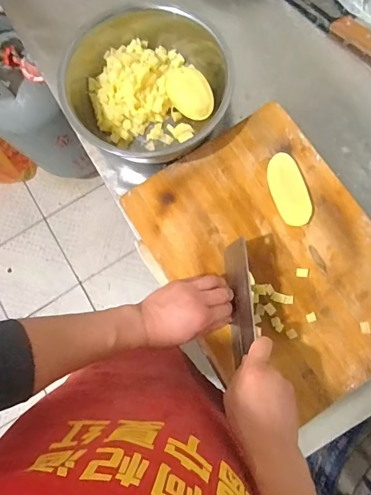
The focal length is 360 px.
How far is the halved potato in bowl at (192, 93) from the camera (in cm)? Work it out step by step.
Edge pixels: (190, 66), (190, 120)
Real span ≈ 8.9 cm
Span in pixels = 120 - 66 = 54 px
Distance = focal length * real span / span in pixels = 360 * 8.9 / 54 = 59.3 cm
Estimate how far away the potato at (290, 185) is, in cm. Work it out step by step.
Edge pixels: (274, 155), (303, 226)
Real span ≈ 12.0 cm
Span in pixels = sqrt((303 - 274)^2 + (226 - 155)^2) = 77 px
Distance = focal length * real span / span in pixels = 360 * 12.0 / 77 = 56.1 cm
